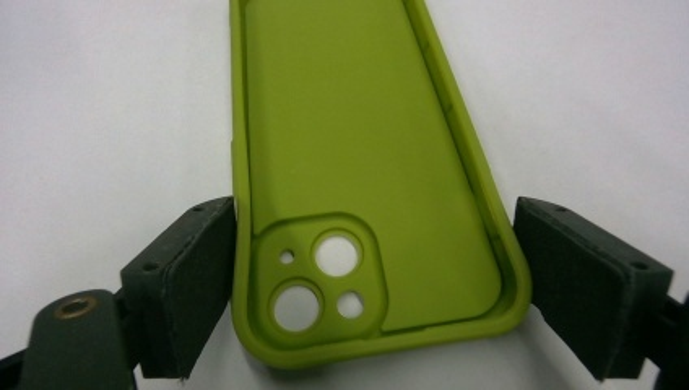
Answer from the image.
How much further away from here is the point at (658, 70) than the case at (358, 147)? Report lengths in inches.
1.3

In this picture, how far from the camera is the point at (563, 275)? Report lengths in inches.
2.9

What depth would a depth sensor at the camera report for the point at (546, 179)? Report lengths in inches.
4.5

how far away is the point at (358, 72) from the case at (358, 147)
Report lengths in inches.
1.3

what is distance of the point at (358, 72) to the camera
Report lengths in inches.
4.9

